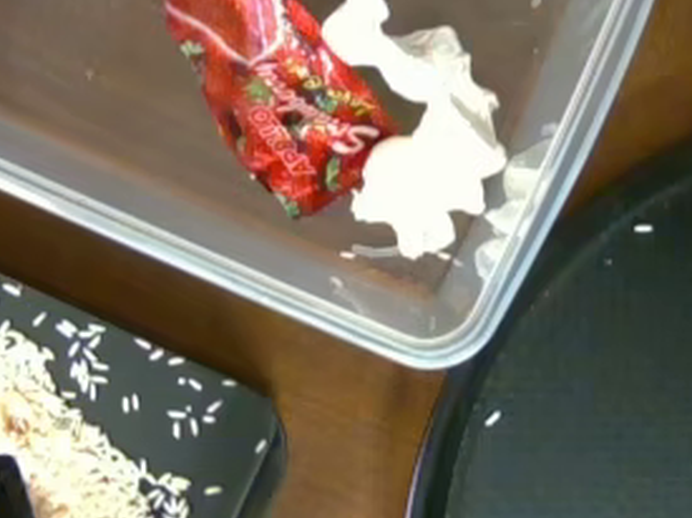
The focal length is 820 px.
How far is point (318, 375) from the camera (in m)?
0.318
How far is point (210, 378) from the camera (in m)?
0.313
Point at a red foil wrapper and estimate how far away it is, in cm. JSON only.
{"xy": [295, 109], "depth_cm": 31.3}
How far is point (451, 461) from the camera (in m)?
0.310
